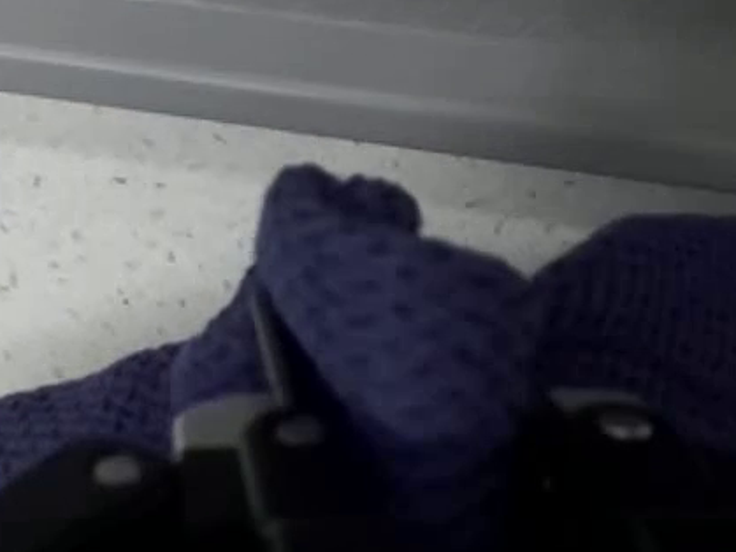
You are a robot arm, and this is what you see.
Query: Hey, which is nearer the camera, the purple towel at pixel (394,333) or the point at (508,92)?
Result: purple towel at pixel (394,333)
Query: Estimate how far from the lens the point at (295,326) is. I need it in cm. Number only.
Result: 15.0
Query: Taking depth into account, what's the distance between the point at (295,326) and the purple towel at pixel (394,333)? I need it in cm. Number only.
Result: 1.5
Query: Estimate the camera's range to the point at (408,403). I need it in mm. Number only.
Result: 135
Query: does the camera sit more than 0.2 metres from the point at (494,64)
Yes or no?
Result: yes
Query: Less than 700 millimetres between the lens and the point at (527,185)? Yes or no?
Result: yes
